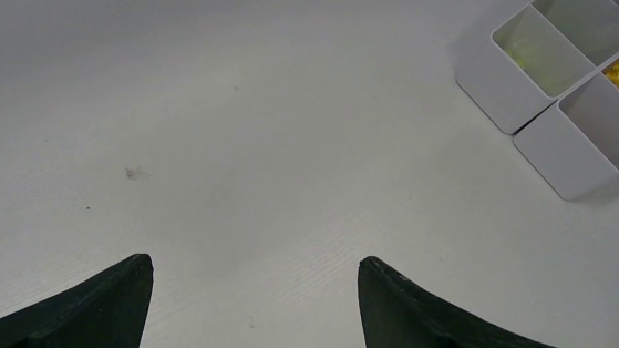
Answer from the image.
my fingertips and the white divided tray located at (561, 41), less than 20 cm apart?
No.
